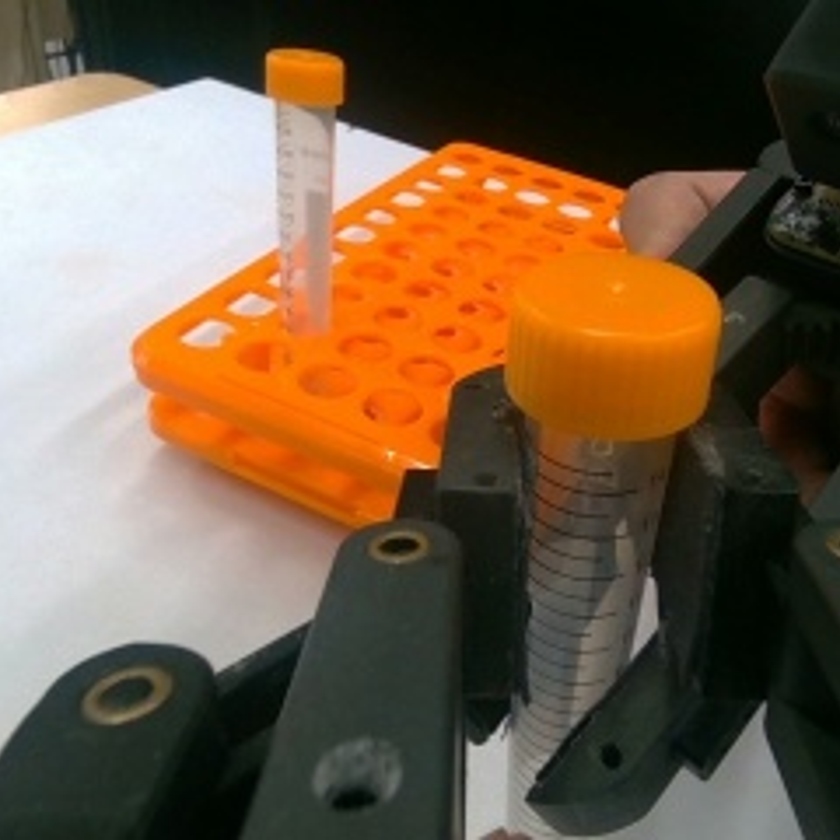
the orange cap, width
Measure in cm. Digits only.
2.2
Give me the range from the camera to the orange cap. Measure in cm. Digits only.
7.7
